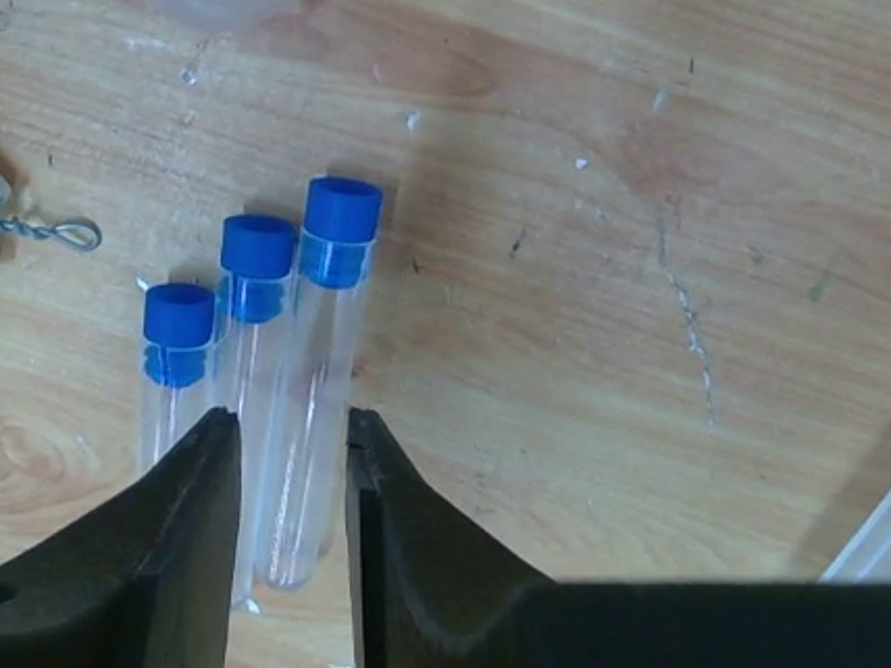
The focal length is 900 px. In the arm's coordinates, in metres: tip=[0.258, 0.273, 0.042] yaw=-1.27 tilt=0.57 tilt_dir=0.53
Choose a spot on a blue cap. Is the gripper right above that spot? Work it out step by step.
Blue cap: at (346, 198)
Going straight down, the gripper lands at: (315, 380)
Error right in the image ≈ 0.007 m
Error up in the image ≈ 0.037 m
Image right, in the arm's axes = (cos(yaw), sin(yaw)) = (cos(-1.27), sin(-1.27)) = (0.296, -0.955)
Image up, in the arm's axes = (-sin(yaw), cos(yaw)) = (0.955, 0.296)
Move = error right * image right + error up * image up = 0.007 * (0.296, -0.955) + 0.037 * (0.955, 0.296) = (0.037, 0.004) m
Target = tip + move = (0.258, 0.273) + (0.037, 0.004) = (0.295, 0.277) m
Distance to move = sqrt(0.037^2 + 0.004^2) = 0.037 m
Lined up (within 0.02 m)? 0.037 >= 0.02, so no
